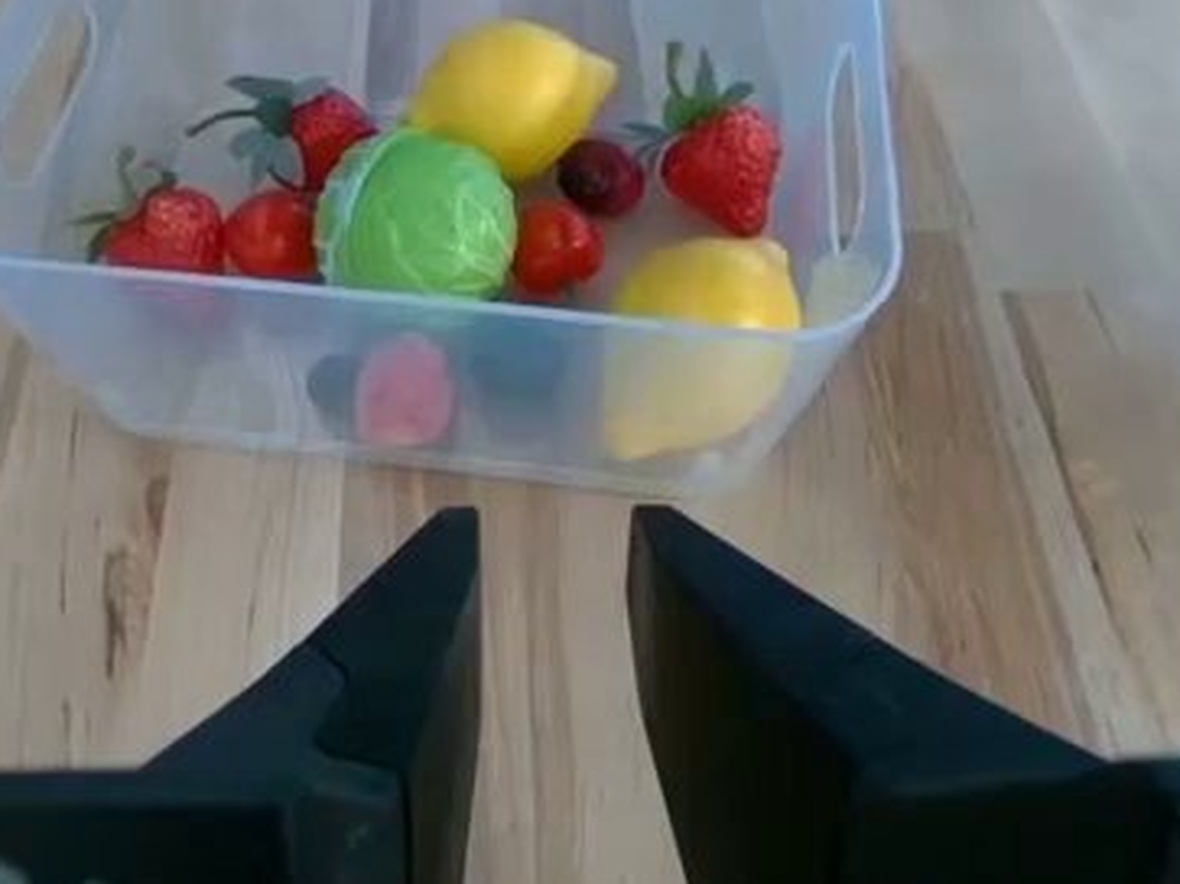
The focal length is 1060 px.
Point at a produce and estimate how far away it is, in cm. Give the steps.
Position in the image: (508, 95)
Opposite edges: (440, 53), (579, 132)
Size in pixels = sqrt((579 - 440)^2 + (132 - 53)^2) = 160 px
Real size ≈ 4.4 cm
Distance = focal length * real size / size in pixels = 1060 * 4.4 / 160 = 29.1 cm
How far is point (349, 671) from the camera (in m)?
0.070
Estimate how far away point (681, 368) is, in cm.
21.1
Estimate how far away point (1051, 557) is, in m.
0.247
